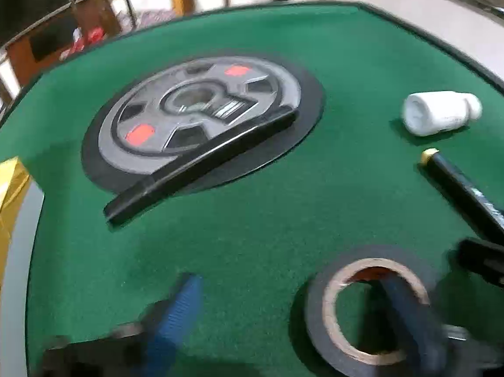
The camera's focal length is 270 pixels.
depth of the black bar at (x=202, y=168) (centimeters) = 17
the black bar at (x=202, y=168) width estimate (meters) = 0.02
